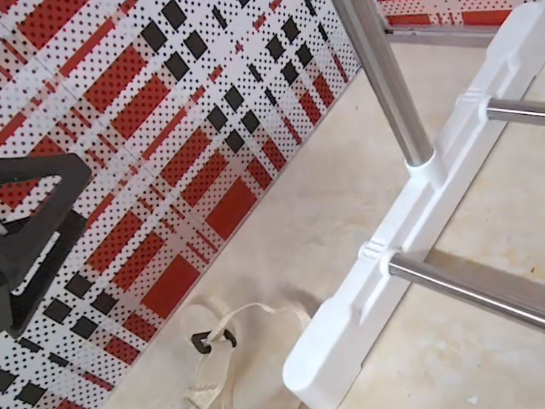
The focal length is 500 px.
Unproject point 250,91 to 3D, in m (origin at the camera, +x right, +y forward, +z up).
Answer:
(-0.020, 0.634, 0.123)

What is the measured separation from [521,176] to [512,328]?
0.135 m

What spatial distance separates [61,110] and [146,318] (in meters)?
0.231

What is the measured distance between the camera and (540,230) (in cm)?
36.0

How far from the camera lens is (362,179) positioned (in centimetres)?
50.7

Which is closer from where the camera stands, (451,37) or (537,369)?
(537,369)

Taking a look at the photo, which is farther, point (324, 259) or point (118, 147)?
point (118, 147)

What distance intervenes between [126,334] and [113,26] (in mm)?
305

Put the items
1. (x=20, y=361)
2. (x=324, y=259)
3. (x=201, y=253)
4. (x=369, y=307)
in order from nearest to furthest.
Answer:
(x=369, y=307)
(x=324, y=259)
(x=20, y=361)
(x=201, y=253)

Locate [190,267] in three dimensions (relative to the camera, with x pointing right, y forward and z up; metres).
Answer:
(-0.096, 0.631, -0.076)

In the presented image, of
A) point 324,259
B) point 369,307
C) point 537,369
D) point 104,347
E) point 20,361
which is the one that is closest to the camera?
point 537,369

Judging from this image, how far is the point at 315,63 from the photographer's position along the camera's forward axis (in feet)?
2.243

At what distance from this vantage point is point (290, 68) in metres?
0.662

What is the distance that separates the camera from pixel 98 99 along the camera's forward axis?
0.532 metres

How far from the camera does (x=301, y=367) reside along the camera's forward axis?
0.352 metres

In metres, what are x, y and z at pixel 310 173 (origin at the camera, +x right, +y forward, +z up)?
(0.046, 0.562, 0.030)

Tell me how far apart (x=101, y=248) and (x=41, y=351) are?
0.115m

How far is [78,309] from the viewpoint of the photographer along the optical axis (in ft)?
1.825

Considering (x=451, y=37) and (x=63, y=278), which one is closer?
(x=63, y=278)

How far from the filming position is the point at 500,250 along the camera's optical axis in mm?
368

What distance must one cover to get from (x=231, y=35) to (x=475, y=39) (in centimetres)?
27.5

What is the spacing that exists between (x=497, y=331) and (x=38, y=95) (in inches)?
17.27

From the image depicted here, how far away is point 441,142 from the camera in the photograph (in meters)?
0.413
